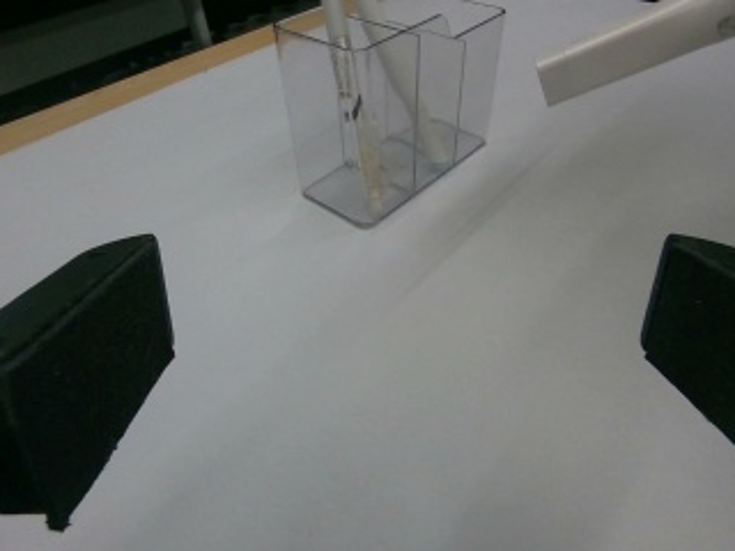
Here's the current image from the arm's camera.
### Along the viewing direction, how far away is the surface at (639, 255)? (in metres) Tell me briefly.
The camera is separated from the surface at (639, 255) by 0.261 metres.

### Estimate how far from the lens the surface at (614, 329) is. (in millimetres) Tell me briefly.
The distance between the lens and the surface at (614, 329) is 228 millimetres.

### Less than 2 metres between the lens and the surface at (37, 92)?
Yes

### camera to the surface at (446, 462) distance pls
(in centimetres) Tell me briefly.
In camera coordinates, the surface at (446, 462) has a depth of 18.8 centimetres.

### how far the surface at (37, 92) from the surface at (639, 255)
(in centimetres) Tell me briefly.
Taking depth into account, the surface at (37, 92) and the surface at (639, 255) are 178.4 centimetres apart.

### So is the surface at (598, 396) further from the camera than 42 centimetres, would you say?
No

